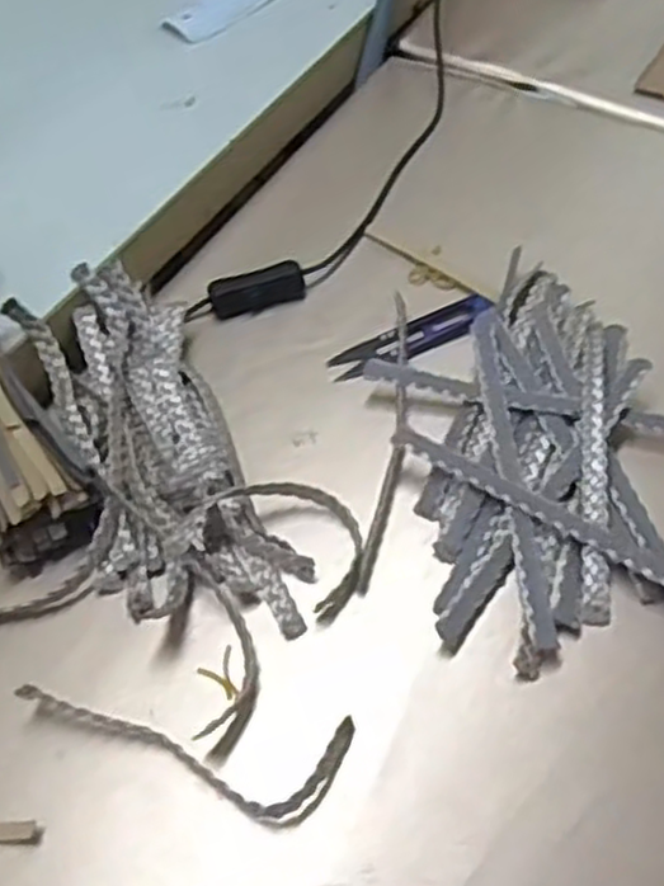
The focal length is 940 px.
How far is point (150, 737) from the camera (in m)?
0.417
